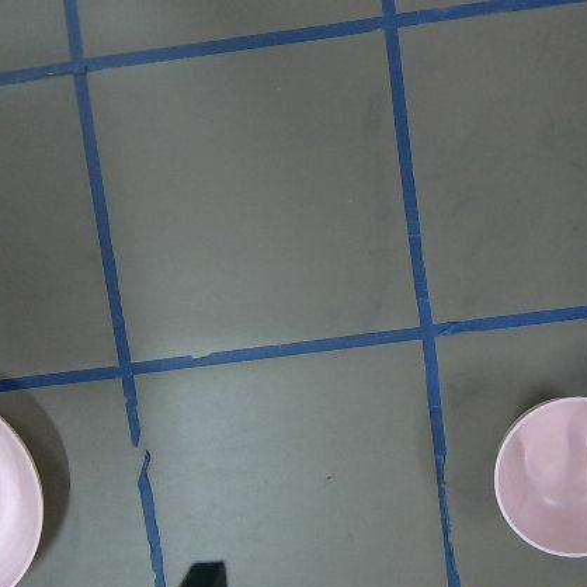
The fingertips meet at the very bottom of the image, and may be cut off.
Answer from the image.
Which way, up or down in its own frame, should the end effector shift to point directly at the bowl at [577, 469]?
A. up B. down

B.

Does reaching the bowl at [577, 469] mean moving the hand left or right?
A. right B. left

A.

